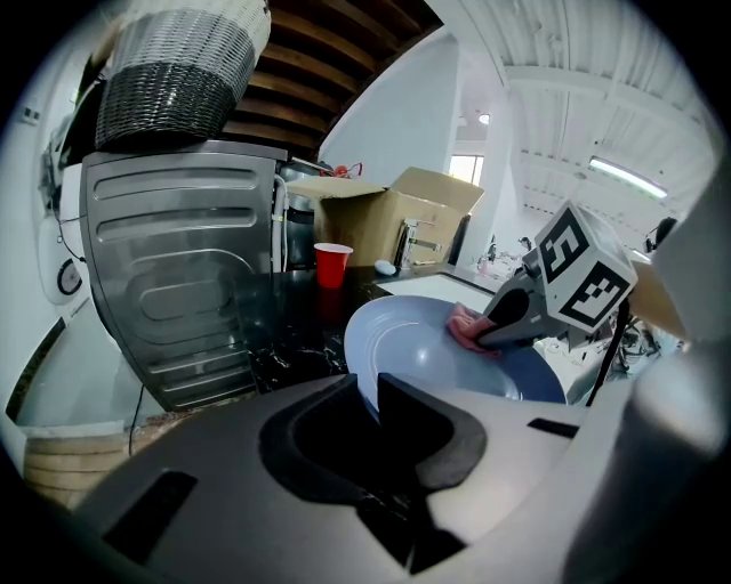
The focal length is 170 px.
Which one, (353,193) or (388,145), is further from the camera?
(388,145)

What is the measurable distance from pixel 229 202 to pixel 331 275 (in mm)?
317

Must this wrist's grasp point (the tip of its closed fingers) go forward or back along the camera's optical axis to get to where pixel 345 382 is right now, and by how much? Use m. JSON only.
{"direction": "back", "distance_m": 0.020}

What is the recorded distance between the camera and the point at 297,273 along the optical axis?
1.231 feet

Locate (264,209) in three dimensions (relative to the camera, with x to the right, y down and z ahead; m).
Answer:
(-0.266, -0.216, 0.385)

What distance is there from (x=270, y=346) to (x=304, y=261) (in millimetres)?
1370

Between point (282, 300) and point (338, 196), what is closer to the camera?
point (282, 300)

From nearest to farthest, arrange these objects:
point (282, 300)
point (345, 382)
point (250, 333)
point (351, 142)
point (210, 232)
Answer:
point (345, 382), point (250, 333), point (282, 300), point (210, 232), point (351, 142)

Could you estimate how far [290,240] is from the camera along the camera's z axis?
130.9 cm

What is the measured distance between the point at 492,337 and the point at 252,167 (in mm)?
578

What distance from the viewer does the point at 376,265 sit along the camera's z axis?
19.86 inches

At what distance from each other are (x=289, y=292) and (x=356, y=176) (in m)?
0.834

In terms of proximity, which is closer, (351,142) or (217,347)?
(217,347)

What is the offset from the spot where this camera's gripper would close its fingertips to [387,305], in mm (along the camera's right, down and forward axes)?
(22, -35, 137)

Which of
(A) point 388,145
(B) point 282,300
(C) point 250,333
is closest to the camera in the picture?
(C) point 250,333

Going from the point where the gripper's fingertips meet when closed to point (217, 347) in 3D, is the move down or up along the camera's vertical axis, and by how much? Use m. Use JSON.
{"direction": "down", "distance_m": 0.116}

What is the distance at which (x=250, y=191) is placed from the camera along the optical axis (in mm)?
341

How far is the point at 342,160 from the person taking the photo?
1589 millimetres

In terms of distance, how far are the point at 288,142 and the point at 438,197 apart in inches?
73.26

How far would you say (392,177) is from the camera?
123.3 centimetres

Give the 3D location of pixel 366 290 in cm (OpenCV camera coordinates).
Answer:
(-0.2, -0.4, 36.0)

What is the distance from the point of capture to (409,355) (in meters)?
0.201

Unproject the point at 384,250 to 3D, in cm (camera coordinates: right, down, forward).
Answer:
(6.0, -14.5, 58.4)

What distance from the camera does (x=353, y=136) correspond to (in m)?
1.412

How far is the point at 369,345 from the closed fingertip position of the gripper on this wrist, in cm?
8.1

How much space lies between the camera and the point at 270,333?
0.604 feet

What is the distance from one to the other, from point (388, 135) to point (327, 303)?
161.8cm
